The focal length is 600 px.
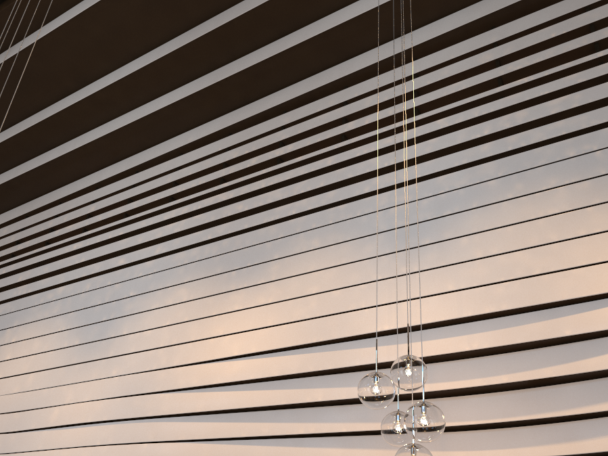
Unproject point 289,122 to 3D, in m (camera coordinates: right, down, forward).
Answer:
(-0.13, -0.89, 5.23)

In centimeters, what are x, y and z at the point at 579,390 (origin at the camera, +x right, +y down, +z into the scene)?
(141, 82, 302)

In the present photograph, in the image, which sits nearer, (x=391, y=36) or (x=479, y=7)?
(x=479, y=7)

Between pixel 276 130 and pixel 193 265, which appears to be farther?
pixel 276 130

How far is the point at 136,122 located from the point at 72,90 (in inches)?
31.5

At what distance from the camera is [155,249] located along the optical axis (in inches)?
201

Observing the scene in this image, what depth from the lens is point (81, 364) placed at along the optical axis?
4.80m

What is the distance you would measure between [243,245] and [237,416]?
1326 millimetres

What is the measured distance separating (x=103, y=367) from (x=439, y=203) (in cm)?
289

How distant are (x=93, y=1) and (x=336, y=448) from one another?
4.19 meters

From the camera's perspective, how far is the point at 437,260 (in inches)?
143

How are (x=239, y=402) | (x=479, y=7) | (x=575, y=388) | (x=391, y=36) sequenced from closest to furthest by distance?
(x=575, y=388) < (x=239, y=402) < (x=479, y=7) < (x=391, y=36)

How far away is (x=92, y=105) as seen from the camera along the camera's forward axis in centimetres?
595

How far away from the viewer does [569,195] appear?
342 cm

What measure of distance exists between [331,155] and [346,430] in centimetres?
217

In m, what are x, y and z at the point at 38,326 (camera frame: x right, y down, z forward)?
(-2.47, 0.91, 5.40)

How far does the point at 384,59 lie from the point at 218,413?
2.98 m

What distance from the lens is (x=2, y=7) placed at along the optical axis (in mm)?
5577

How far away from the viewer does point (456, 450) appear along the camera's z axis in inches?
128

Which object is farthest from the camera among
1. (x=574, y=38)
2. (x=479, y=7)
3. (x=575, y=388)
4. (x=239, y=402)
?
(x=479, y=7)

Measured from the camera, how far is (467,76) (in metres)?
4.52

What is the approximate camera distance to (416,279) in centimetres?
362

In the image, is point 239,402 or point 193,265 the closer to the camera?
point 239,402
